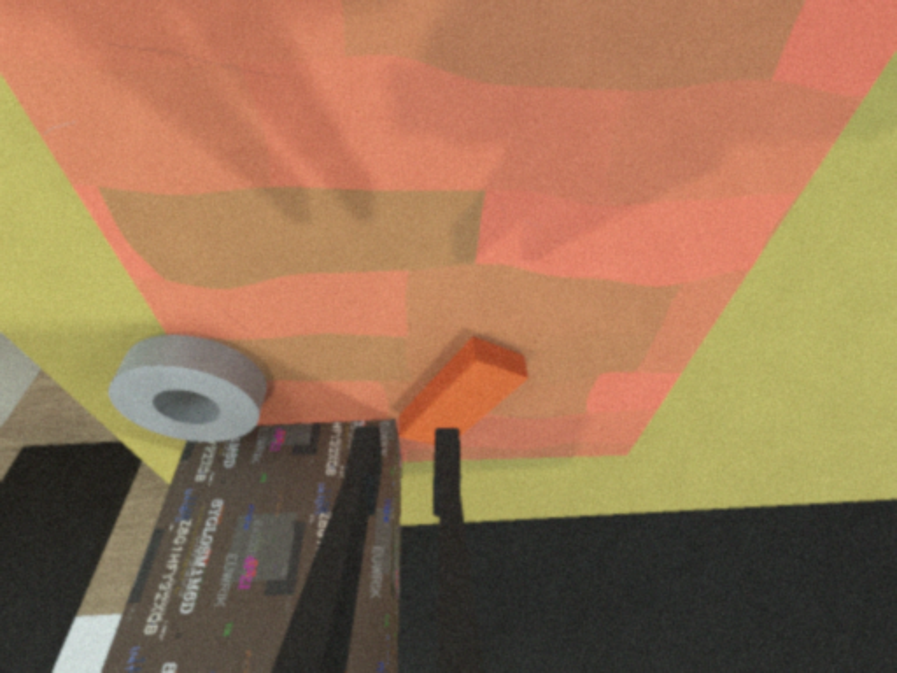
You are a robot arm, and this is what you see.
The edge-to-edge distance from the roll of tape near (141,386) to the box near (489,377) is 0.079 m.
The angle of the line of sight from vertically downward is 48 deg.
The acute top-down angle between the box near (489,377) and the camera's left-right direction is 59 deg.
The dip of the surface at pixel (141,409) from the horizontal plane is 0 deg.
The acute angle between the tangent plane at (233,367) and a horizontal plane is 90 deg.
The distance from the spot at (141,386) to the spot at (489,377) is 0.170 m.
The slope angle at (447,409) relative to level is 0 deg.
